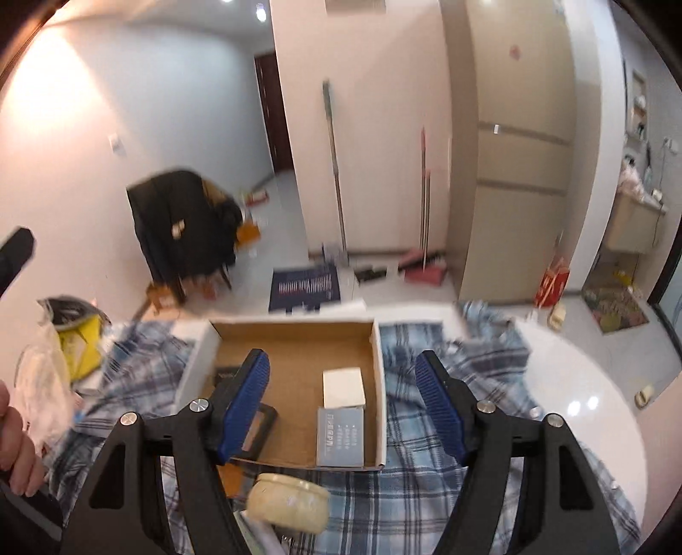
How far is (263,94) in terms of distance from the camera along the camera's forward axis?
3176 millimetres

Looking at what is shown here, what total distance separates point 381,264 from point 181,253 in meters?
1.23

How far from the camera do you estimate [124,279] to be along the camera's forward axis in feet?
4.62

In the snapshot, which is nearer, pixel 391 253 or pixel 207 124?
pixel 391 253

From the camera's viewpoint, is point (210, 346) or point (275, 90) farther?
point (275, 90)

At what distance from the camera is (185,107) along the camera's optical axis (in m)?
1.78

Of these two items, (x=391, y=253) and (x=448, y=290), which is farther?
(x=391, y=253)

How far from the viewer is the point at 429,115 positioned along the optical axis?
3.785 ft

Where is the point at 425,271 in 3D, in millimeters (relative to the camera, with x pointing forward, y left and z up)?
(1499, -507, 80)

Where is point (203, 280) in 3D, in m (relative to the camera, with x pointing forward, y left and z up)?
(1.697, 0.969, 0.035)

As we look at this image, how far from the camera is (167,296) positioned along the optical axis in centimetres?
154.6

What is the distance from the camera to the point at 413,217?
1555 millimetres

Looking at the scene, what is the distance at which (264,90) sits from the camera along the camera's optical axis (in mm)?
3124

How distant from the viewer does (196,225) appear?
122.2cm

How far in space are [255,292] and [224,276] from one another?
252mm

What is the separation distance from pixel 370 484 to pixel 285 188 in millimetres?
3517

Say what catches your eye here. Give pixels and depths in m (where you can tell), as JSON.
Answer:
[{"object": "round cream tin", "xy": [288, 502], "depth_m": 0.150}, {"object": "open cardboard box", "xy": [377, 368], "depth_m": 0.284}, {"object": "white box", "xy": [344, 387], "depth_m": 0.279}, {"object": "grey-blue carton", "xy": [341, 436], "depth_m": 0.229}, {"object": "white table", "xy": [597, 384]}, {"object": "plaid shirt", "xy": [426, 491], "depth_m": 0.188}]

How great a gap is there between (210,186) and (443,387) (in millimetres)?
1479
